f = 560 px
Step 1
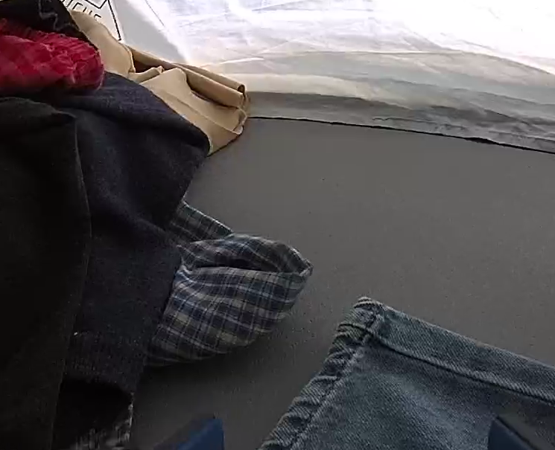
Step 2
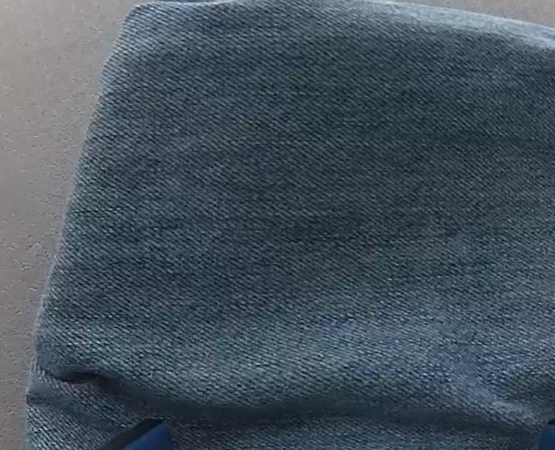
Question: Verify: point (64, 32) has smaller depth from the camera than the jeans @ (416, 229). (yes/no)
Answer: no

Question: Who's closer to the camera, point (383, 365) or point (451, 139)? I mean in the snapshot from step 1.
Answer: point (383, 365)

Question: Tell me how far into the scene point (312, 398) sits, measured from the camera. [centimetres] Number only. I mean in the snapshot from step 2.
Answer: 13.8

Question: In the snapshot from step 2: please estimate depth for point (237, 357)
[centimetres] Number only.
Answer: 14.5

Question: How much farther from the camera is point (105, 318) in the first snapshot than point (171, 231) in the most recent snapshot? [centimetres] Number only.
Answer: 10.7

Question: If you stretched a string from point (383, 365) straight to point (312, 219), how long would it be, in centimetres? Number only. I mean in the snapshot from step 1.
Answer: 14.4

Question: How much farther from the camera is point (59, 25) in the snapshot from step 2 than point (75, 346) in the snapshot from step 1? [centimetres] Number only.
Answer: 4.2

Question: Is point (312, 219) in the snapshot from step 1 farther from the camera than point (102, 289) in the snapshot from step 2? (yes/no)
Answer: yes

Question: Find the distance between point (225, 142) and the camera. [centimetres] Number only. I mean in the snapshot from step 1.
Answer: 51.3

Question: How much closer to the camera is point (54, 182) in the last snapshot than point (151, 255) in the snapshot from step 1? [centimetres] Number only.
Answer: 7.3

